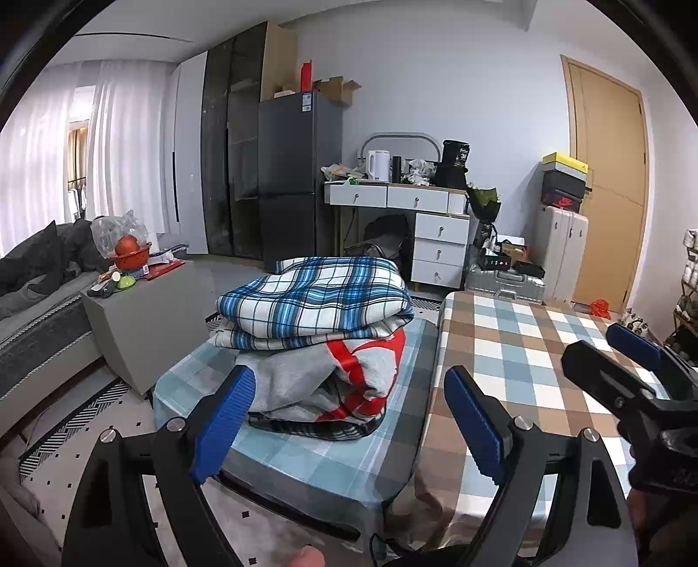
What's the distance between the spot at (378, 178) and the spot at (326, 483)?
A: 157 cm B: 33 cm C: 72 cm
A

If I'm looking through this camera, how far away is the spot at (488, 179)?
A: 165 cm B: 286 cm C: 95 cm
A

If you measured from the camera, would the spot at (266, 159) or the spot at (179, 169) be closer?
A: the spot at (179, 169) B: the spot at (266, 159)
B

Camera-to-spot at (326, 483) range?
A: 52 cm B: 26 cm C: 105 cm D: 13 cm
B

Need depth of the spot at (378, 178) from the camera.
A: 93 cm B: 151 cm
B

